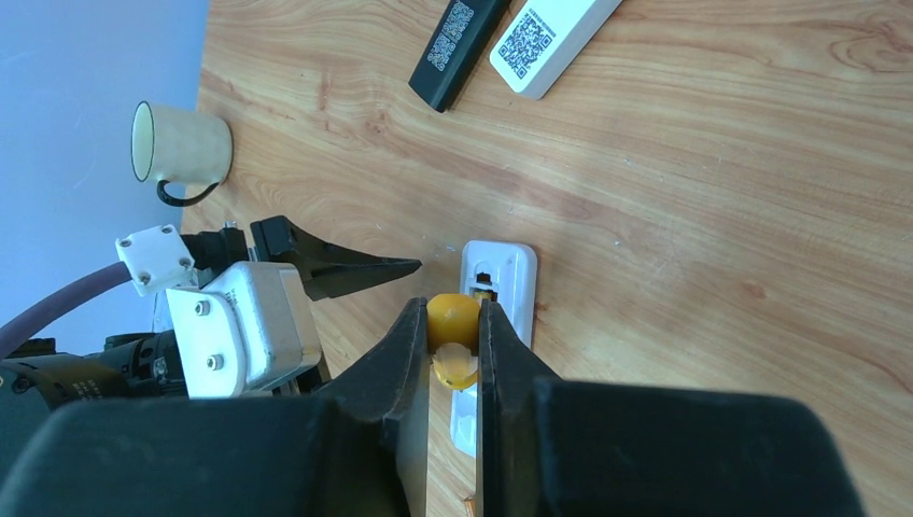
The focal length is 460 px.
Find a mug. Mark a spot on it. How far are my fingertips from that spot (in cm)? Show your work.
Where the fingertips would meet: pixel (433, 311), depth ≈ 14.9 cm
Mug: pixel (183, 145), depth ≈ 50.6 cm
Forward = object depth - fingertip depth = 50.6 - 14.9 = 35.7 cm
Right of the fingertips ≈ -29.0 cm
Down from the fingertips ≈ -13.9 cm
Distance = √(forward² + right² + down²) = √(35.7² + (-29.0)² + (-13.9)²) = 48.0 cm
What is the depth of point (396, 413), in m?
0.065
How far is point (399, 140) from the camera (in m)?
0.347
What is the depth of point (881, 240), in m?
0.167
